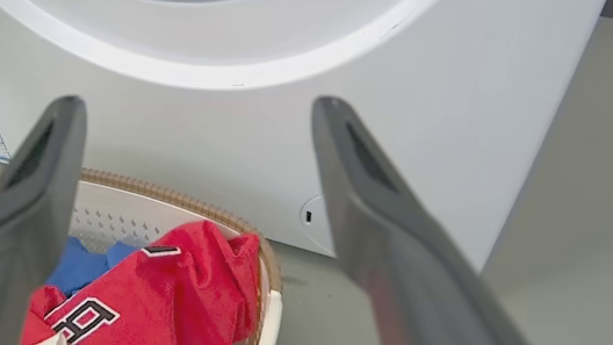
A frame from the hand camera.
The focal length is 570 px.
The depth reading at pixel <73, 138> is 9.4 cm.
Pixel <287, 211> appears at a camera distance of 59.5 cm.
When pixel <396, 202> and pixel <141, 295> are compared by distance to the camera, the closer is pixel <396, 202>.
